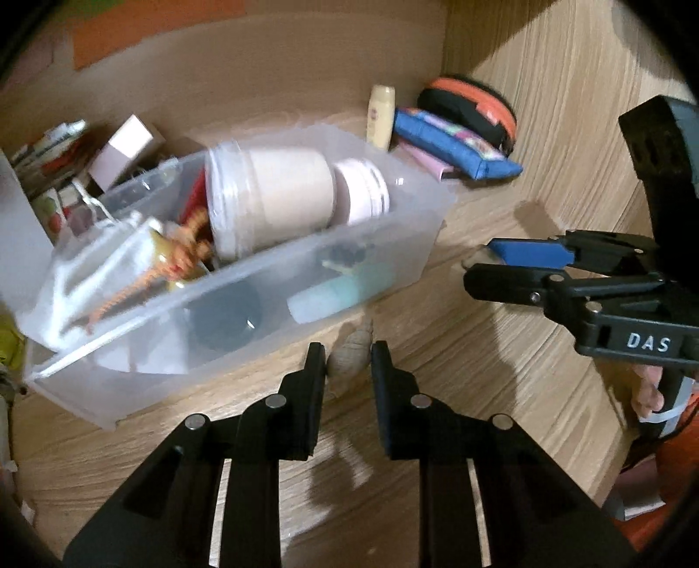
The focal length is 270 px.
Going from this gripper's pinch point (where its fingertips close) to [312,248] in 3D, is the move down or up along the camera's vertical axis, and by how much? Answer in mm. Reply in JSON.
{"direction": "up", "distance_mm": 50}

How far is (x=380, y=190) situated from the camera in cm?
17.7

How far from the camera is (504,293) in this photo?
12.8 centimetres

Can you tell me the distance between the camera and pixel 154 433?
11.0cm

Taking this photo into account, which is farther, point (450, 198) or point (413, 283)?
point (413, 283)

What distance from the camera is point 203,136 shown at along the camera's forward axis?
224mm

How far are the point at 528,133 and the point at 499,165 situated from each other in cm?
10.5

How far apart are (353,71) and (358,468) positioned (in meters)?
0.40

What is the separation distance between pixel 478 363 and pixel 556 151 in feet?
1.05

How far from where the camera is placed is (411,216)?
0.15 metres

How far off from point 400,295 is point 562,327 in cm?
15.1

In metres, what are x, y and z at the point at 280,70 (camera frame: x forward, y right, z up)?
(0.223, -0.077, 0.236)

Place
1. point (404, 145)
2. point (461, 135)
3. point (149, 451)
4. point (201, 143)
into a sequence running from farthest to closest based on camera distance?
point (404, 145), point (461, 135), point (201, 143), point (149, 451)

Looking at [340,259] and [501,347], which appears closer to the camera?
[340,259]

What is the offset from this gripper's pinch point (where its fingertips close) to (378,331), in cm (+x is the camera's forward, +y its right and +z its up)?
(4.0, 1.9, 0.4)

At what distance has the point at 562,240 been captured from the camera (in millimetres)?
146

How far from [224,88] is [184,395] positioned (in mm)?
280

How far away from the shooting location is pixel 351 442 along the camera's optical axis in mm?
124

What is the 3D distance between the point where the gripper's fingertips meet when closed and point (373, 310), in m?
0.06

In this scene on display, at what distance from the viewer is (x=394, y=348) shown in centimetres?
16.3

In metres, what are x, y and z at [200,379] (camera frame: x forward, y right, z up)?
(0.137, -0.089, -0.058)

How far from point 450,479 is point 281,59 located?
0.35 metres

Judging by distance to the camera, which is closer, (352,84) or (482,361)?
(482,361)

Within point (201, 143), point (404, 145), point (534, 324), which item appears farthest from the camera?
point (404, 145)

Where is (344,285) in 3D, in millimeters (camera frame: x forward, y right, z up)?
(153, -3, -1)

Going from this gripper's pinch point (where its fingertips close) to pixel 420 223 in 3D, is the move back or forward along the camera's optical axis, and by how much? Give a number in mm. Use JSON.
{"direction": "forward", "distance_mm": 30}

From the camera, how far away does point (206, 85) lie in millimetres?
187
